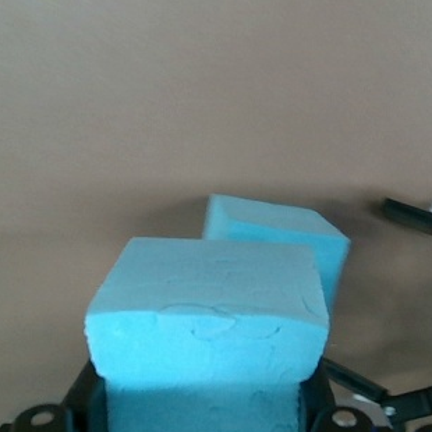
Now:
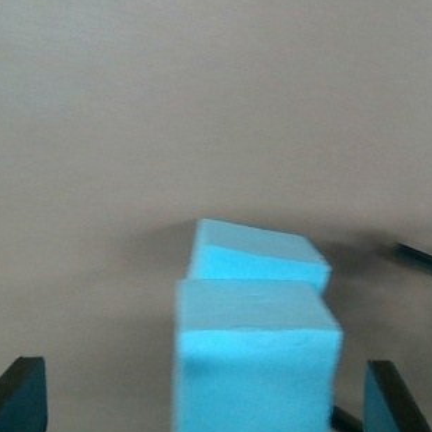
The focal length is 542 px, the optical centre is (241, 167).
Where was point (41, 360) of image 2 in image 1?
on the gripper
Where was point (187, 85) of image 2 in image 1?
[209, 61]
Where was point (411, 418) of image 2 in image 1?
on the gripper
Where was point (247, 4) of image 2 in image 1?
out of view
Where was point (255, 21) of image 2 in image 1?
out of view
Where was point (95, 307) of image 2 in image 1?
hidden
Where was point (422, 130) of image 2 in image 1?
out of view
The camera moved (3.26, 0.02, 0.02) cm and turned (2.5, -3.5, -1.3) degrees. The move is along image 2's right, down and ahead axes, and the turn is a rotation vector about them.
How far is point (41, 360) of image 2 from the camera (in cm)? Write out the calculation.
In image 1: it moves with the camera, so can't triangulate
Depth ~ 14.7 cm
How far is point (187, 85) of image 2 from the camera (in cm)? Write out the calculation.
In image 1: (209, 61)
Lens distortion: small
Corrected for the turn = (209, 61) rotated by (-2.5, 3.5, 1.3) degrees = (244, 85)
Parallax in x = 244 - 187 = 57 px
Pixels from centre = 244 - 241 = 3 px
Depth = (focal length * move right - pixels from centre * move ahead) / parallax = (542 * 3.26 - 3 * 0.02) / 57 = (1766.92 - 0.06) / 57 = 1766.86 / 57 = 31.0 cm
